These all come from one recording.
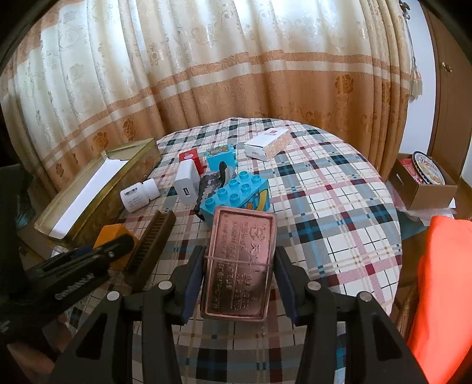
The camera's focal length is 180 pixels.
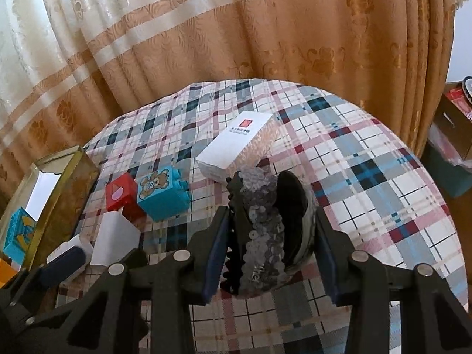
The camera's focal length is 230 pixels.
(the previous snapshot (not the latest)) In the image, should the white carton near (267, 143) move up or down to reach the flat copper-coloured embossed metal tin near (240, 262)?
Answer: down
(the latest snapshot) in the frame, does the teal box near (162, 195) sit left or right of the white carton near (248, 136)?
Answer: left
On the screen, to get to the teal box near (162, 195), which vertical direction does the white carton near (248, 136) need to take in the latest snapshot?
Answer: down
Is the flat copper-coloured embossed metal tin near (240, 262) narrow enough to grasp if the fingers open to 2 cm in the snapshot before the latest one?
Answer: no
